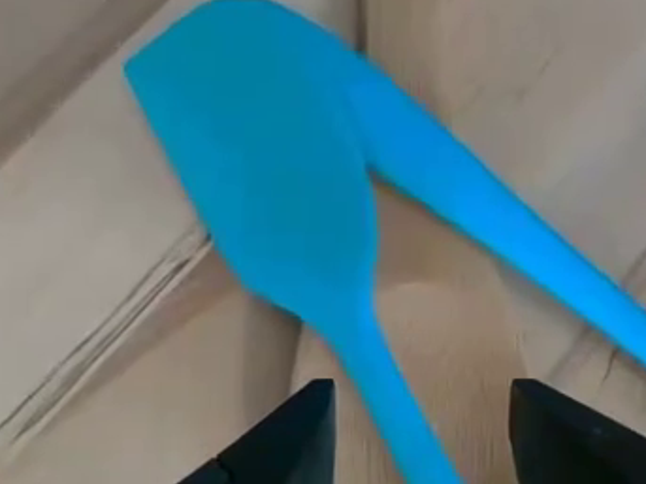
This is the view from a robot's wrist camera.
Copying the photo's arrangement of the crossing spatula located at (x=609, y=313) and the blue spatula located at (x=307, y=242) onto a shelf, which side would the blue spatula located at (x=307, y=242) occupy, left or right? Answer: left
If the crossing spatula located at (x=609, y=313) and the blue spatula located at (x=307, y=242) traded places in a tray, with the crossing spatula located at (x=609, y=313) moving to where the blue spatula located at (x=307, y=242) is, which way in the image would the crossing spatula located at (x=609, y=313) move, right or left? Answer: left
